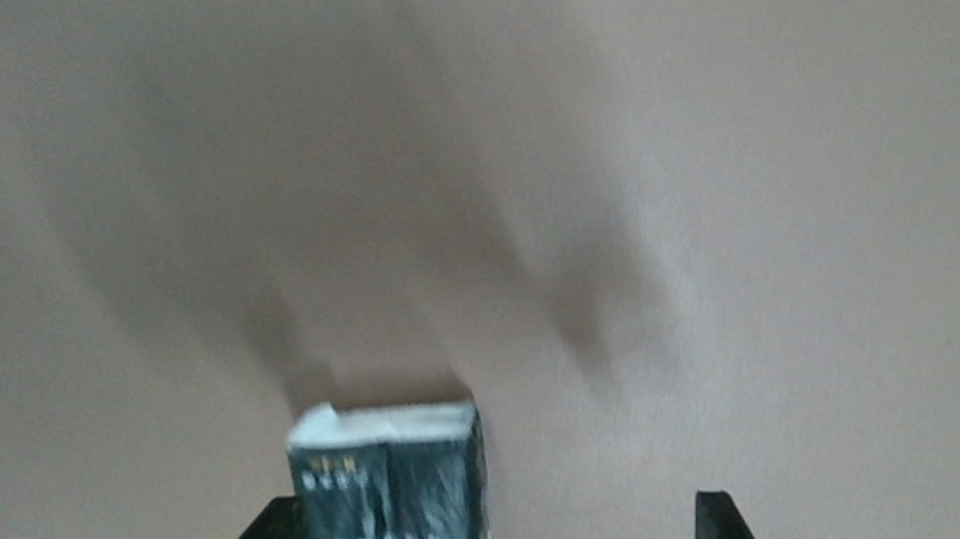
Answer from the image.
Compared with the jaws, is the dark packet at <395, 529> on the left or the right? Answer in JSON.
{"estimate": "left"}
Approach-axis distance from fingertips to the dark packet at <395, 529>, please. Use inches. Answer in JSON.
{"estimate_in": 0.5}
